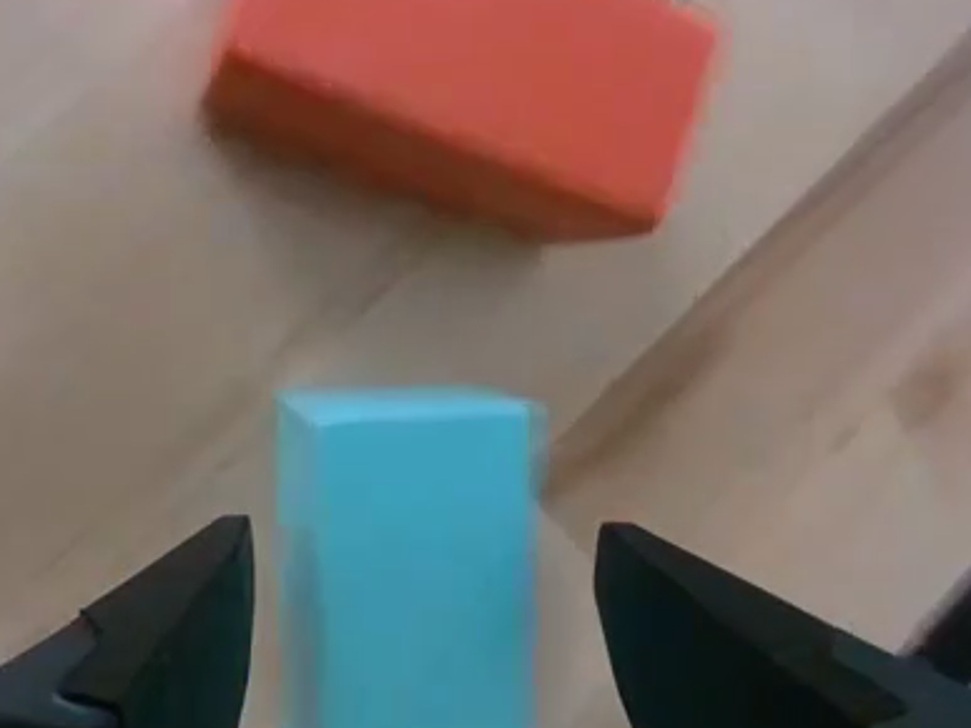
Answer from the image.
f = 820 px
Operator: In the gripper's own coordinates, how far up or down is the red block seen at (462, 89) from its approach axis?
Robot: 0.060 meters up
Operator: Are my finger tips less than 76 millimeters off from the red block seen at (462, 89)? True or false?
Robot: True
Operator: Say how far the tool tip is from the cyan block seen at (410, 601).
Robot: approx 0.009 meters
